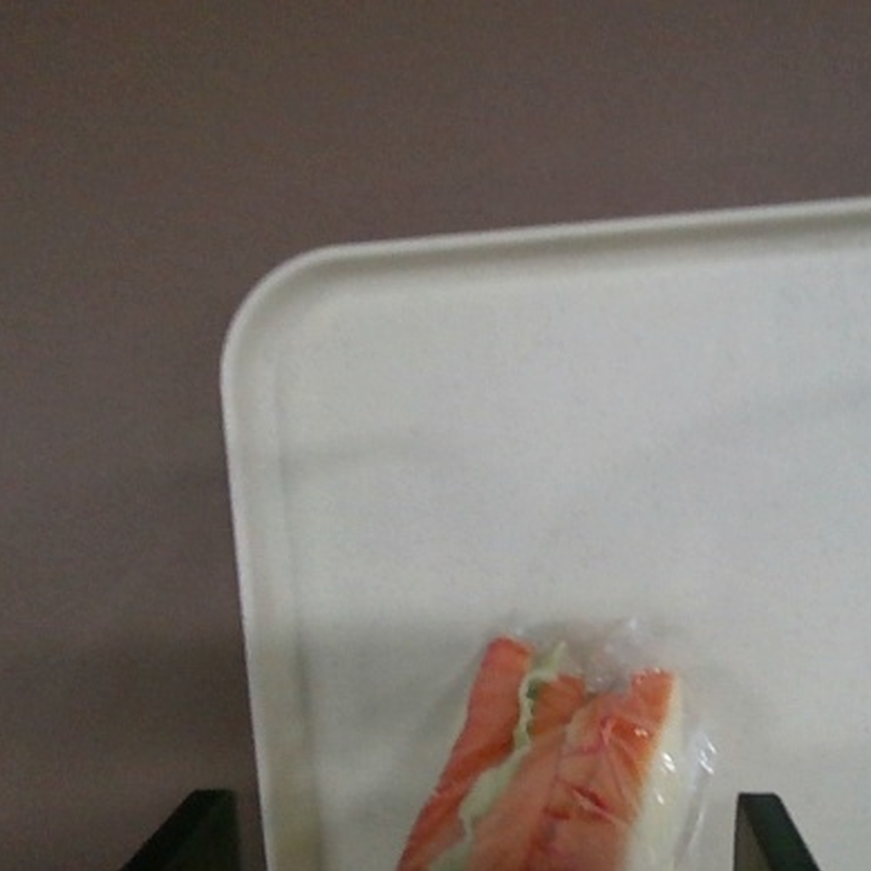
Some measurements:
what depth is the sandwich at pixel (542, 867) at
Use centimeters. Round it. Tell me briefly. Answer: The camera is 17 cm from the sandwich at pixel (542, 867).
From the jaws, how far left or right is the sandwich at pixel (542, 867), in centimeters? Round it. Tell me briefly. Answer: Approximately 1 cm to the right.
